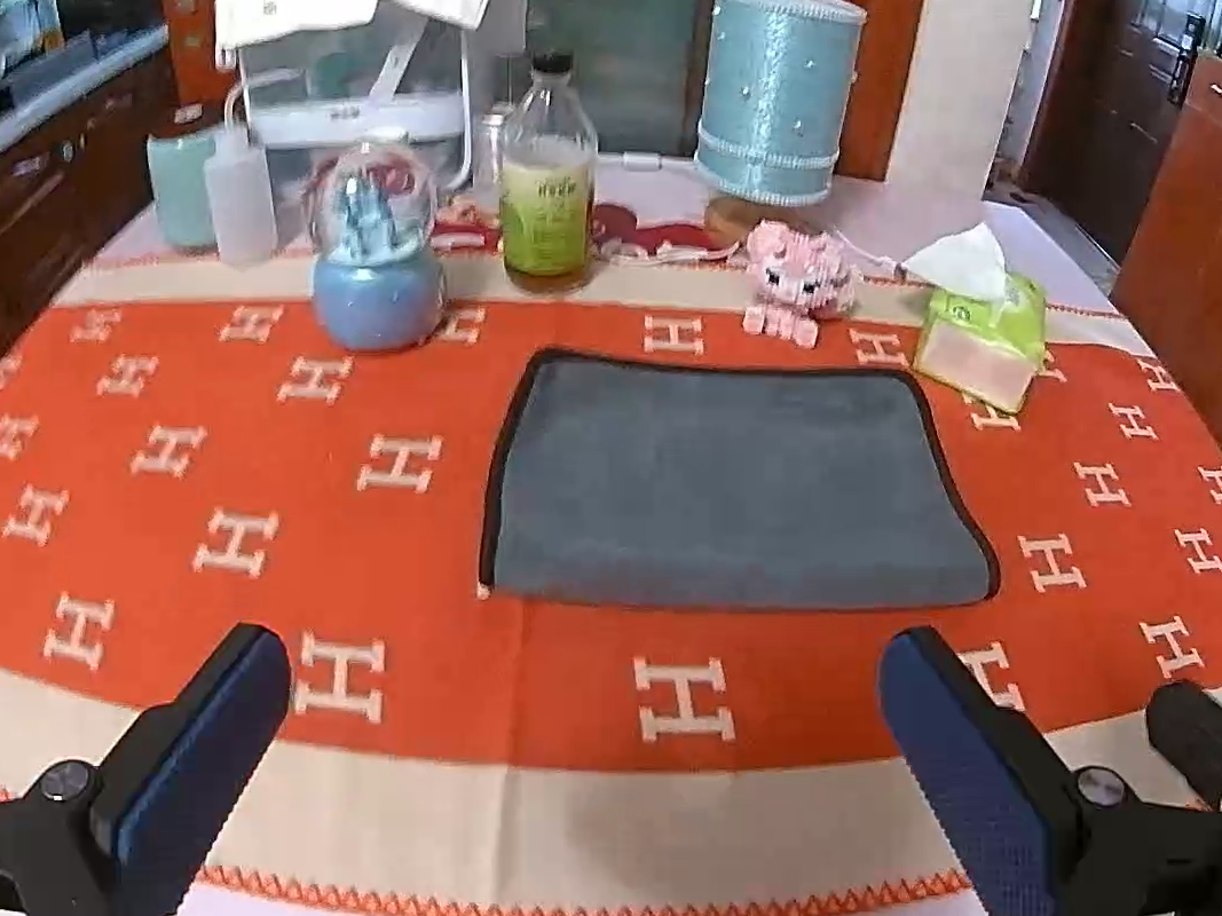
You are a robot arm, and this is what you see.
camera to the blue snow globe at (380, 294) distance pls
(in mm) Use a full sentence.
The distance between the lens and the blue snow globe at (380, 294) is 482 mm.
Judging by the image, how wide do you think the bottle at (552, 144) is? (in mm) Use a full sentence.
The breadth of the bottle at (552, 144) is about 69 mm.
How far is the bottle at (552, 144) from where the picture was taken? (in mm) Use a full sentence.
The distance between the lens and the bottle at (552, 144) is 492 mm.
